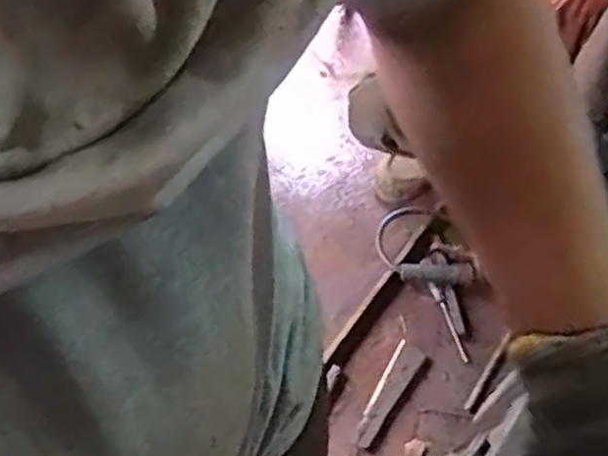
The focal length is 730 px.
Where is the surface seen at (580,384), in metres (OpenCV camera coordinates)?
(0.129, 0.073, 0.348)

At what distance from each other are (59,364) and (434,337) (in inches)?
45.57

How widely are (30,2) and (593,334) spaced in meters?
0.281

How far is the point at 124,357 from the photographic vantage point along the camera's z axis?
26.4 centimetres

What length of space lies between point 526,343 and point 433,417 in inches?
37.25

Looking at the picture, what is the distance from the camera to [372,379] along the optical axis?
4.300 feet

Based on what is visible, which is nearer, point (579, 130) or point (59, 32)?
point (59, 32)

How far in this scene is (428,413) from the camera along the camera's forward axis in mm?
1269

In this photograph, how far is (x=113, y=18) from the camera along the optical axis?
0.178 meters

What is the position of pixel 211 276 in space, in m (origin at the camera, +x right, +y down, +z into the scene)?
(-0.036, 0.019, 0.283)

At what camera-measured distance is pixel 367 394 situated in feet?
4.258

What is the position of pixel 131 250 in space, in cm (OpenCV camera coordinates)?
(-5.8, 0.7, 24.1)

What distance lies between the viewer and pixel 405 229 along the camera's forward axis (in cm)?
141.3

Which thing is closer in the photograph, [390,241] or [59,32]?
[59,32]

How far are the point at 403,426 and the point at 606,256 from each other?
94.7 centimetres

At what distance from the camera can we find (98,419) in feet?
0.894

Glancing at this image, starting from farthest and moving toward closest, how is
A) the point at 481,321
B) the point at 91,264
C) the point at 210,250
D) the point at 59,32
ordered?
the point at 481,321
the point at 210,250
the point at 91,264
the point at 59,32

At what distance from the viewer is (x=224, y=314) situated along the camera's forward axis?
30.2cm

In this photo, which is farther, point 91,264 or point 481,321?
point 481,321

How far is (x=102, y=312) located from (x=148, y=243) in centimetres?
2.9

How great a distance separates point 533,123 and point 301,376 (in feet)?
0.815

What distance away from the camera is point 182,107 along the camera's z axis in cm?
18.2

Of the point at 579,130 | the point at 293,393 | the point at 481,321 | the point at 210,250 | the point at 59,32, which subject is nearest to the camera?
the point at 59,32
